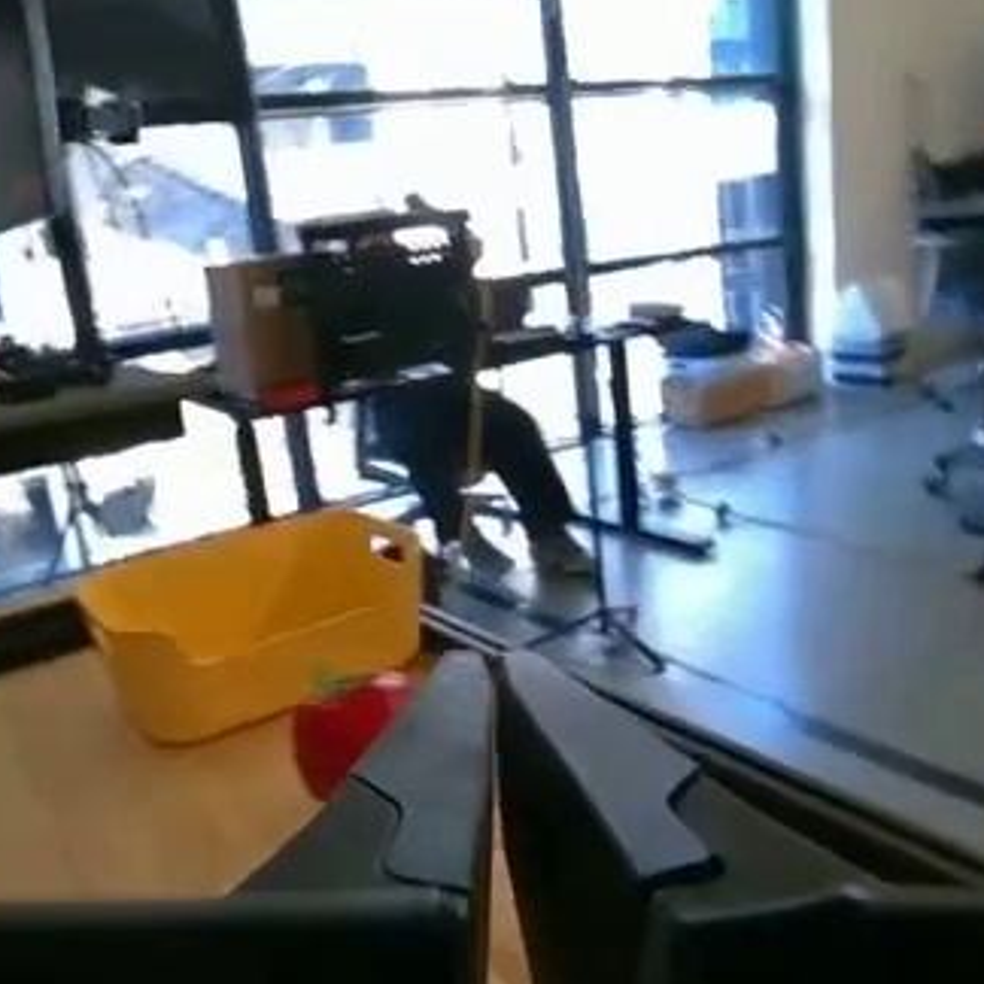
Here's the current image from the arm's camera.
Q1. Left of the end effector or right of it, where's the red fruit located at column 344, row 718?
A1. left

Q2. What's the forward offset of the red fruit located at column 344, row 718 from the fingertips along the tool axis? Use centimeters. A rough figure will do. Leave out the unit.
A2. 29

